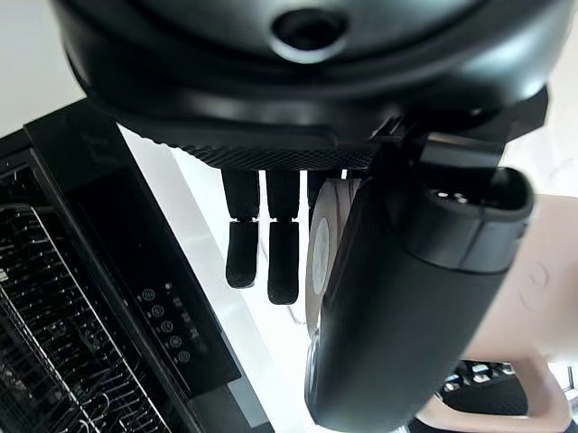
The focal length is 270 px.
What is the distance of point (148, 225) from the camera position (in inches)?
12.64

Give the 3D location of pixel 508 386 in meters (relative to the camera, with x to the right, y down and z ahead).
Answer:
(0.105, 0.081, 0.141)

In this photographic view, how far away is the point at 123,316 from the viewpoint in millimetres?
344

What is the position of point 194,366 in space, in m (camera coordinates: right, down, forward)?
(-0.143, 0.183, 0.362)

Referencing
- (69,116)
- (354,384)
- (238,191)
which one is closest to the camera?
(354,384)

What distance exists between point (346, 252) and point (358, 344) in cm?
2.2

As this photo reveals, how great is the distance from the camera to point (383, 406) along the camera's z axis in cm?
7.3

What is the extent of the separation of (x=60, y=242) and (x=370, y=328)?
1.306 feet

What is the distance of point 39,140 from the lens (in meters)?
0.298

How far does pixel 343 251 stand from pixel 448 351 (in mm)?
32

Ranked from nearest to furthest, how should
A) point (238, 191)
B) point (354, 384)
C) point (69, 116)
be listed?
point (354, 384)
point (238, 191)
point (69, 116)

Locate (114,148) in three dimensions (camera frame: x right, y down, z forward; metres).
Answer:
(-0.209, -0.088, 0.303)

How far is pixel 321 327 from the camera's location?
0.076 meters

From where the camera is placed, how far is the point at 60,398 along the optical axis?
1.166ft

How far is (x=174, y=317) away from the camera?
1.136ft

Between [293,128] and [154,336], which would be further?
[154,336]

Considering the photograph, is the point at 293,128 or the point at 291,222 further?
the point at 291,222

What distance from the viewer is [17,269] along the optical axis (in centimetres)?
32.3

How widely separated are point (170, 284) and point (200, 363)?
114 mm

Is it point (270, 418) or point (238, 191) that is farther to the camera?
point (270, 418)

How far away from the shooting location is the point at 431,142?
0.156 ft

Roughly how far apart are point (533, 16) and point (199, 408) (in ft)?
1.539

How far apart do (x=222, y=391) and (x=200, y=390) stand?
30 millimetres
